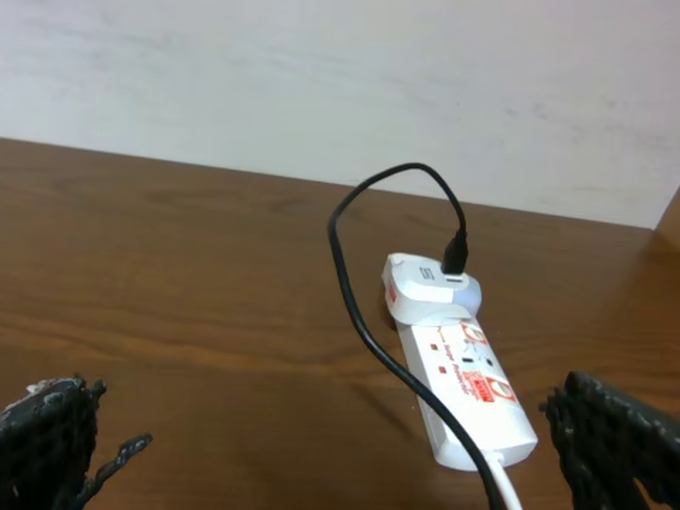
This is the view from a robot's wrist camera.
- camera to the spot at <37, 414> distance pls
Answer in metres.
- 0.075m
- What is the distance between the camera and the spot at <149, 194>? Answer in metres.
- 0.503m
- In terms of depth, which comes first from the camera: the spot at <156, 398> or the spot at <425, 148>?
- The spot at <156, 398>
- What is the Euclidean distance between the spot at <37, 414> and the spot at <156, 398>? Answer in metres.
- 0.222m
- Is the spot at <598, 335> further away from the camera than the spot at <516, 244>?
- No
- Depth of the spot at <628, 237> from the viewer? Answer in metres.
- 0.661m
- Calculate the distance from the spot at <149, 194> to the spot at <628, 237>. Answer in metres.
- 0.637m
